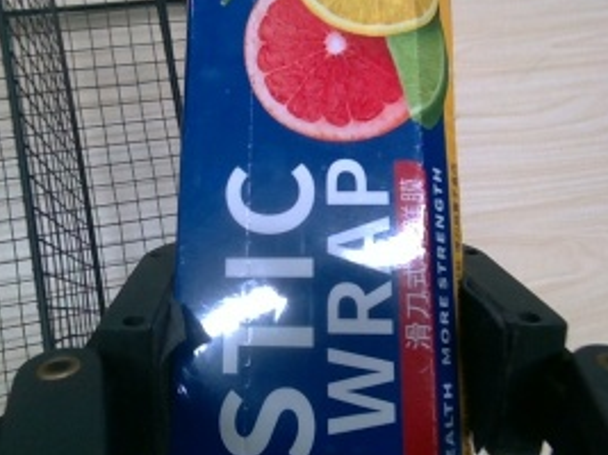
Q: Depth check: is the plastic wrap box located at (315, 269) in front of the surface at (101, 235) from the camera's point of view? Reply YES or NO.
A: YES
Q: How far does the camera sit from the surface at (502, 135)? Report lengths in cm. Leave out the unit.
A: 41.5
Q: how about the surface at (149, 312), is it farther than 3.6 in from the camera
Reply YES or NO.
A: NO
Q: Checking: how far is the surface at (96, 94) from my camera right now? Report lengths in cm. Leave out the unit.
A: 34.2
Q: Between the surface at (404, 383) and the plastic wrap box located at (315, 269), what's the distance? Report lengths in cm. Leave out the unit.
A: 2.3
